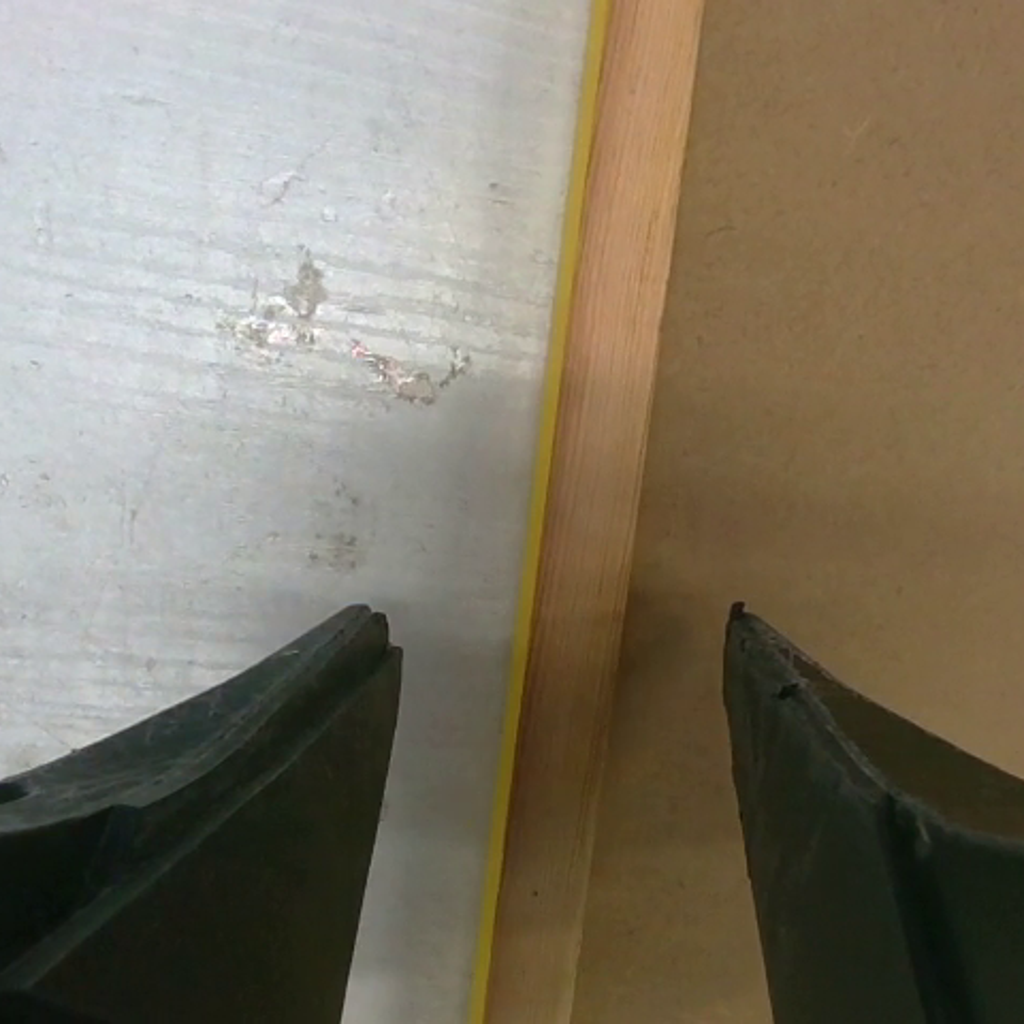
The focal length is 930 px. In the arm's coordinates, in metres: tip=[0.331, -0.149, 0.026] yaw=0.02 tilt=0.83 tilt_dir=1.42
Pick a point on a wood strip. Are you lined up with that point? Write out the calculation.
Wood strip: at (574, 698)
Going straight down, the gripper lands at: (549, 621)
Error right in the picture ~ 0.004 m
Error up in the picture ~ -0.013 m
Picture right, in the arm's axes = (cos(yaw), sin(yaw)) = (cos(0.02), sin(0.02)) = (1.000, 0.020)
Picture up, in the arm's axes = (-sin(yaw), cos(yaw)) = (-0.020, 1.000)
Move = error right * picture right + error up * picture up = 0.004 * (1.000, 0.020) + (-0.013) * (-0.020, 1.000) = (0.004, -0.013) m
Goal = tip + move = (0.331, -0.149) + (0.004, -0.013) = (0.335, -0.162) m
Length of the move = sqrt(0.004**2 + (-0.013)**2) = 0.014 m
Lined up (within 0.02 m)? 0.014 < 0.02, so yes
